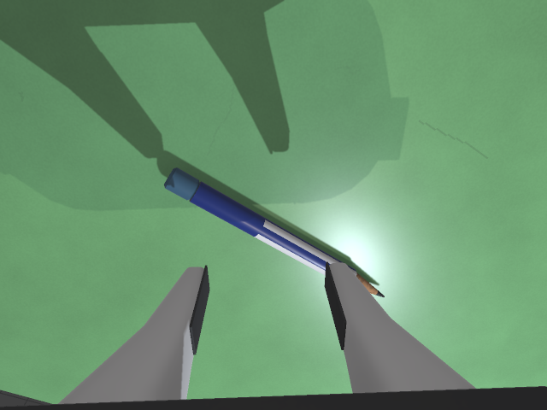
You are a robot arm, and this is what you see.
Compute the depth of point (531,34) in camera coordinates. 11 centimetres from the camera.
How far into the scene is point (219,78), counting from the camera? Maybe 12 centimetres.
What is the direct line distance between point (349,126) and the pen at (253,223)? roughly 5 centimetres
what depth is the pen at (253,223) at About 13 centimetres.
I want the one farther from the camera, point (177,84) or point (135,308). My answer is point (135,308).
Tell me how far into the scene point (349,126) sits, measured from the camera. Approximately 13 centimetres.
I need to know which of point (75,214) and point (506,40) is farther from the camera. Point (75,214), it's more distant.
